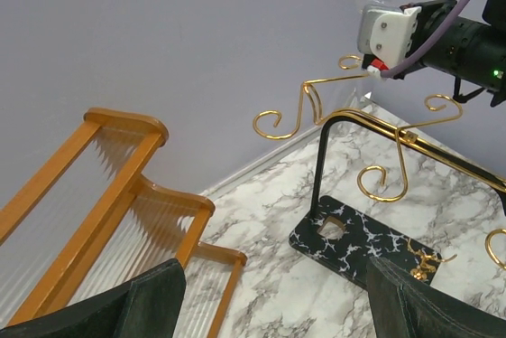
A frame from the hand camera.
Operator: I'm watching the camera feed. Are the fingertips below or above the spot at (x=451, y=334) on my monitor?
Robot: above
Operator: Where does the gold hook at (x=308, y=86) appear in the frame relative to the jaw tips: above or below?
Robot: above
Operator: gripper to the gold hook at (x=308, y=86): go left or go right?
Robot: right
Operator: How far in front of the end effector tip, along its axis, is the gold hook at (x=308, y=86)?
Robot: 15.0 in
